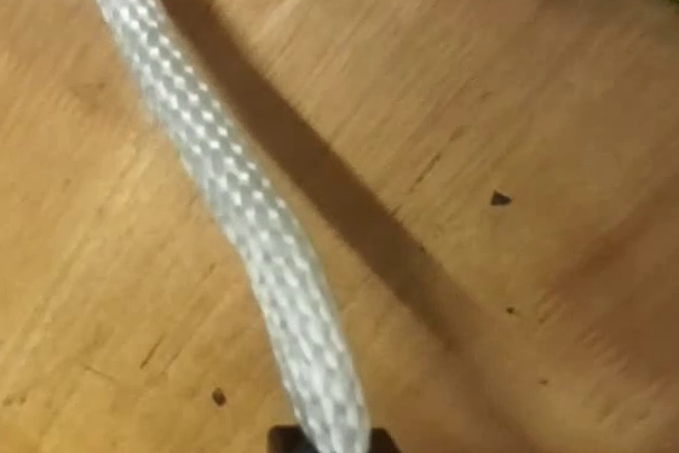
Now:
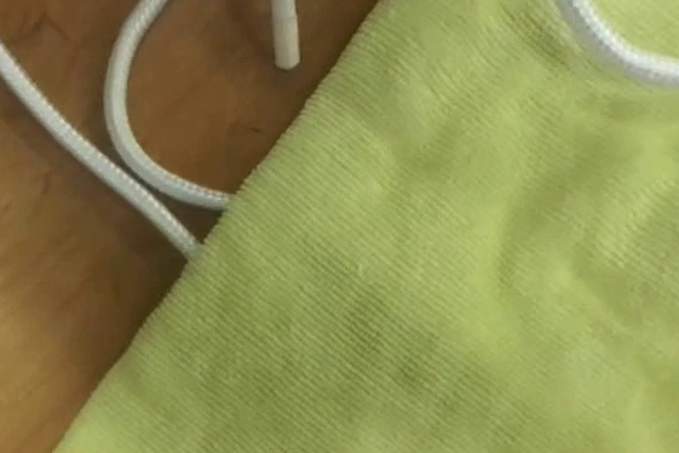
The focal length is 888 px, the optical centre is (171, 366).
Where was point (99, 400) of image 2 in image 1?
out of view
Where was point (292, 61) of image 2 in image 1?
out of view
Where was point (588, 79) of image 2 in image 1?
out of view
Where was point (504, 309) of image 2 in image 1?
out of view
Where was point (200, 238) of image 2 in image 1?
out of view
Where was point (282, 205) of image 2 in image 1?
out of view
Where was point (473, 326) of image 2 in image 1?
out of view
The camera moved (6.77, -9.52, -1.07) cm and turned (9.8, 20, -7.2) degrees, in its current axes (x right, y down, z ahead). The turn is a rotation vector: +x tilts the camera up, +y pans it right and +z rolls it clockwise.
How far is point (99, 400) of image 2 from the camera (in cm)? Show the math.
In image 1: out of view, so can't triangulate
Estimated depth ≈ 23.9 cm
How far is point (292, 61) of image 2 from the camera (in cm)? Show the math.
In image 1: out of view, so can't triangulate
Estimated depth ≈ 23.9 cm
